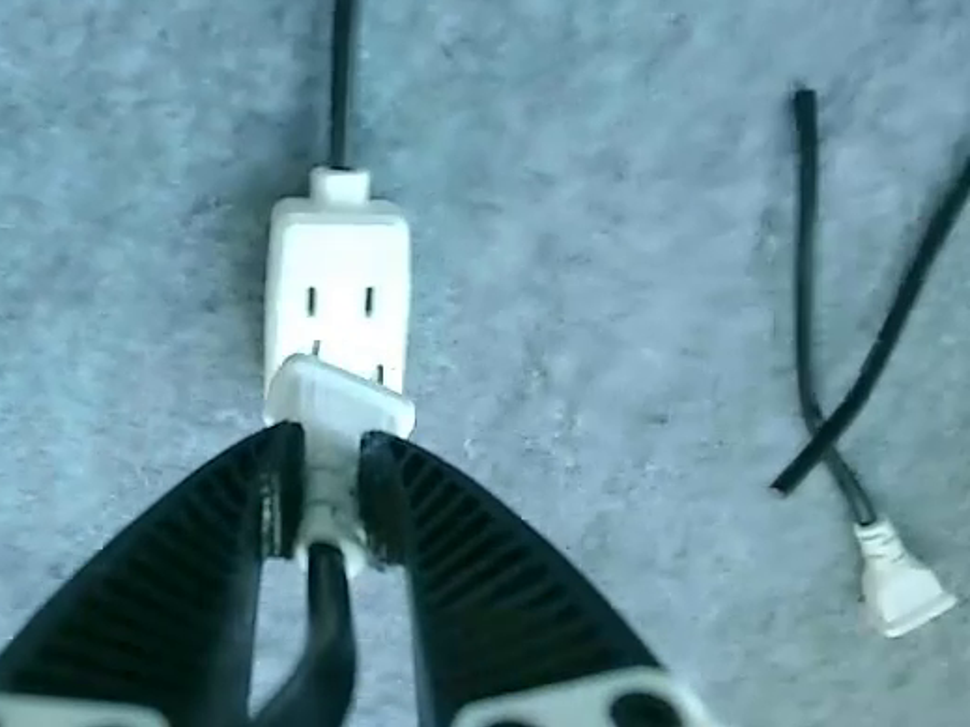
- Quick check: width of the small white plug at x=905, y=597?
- 2.0 centimetres
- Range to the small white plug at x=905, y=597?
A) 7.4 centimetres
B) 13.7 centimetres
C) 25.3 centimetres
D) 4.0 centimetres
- C
